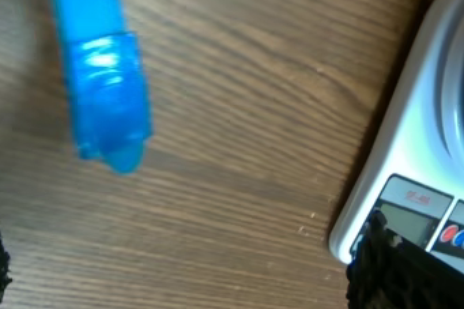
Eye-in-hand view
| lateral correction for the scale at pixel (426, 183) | right |
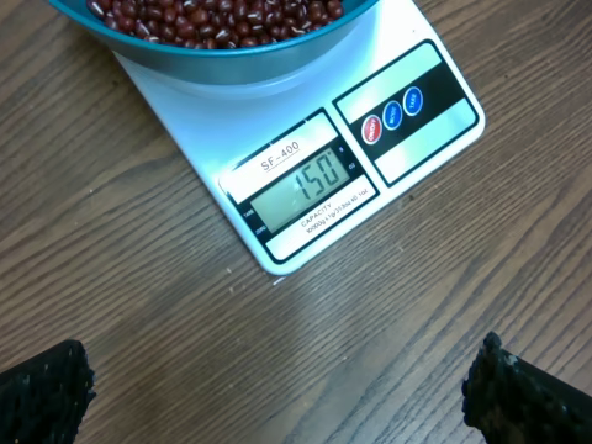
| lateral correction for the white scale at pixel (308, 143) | right |
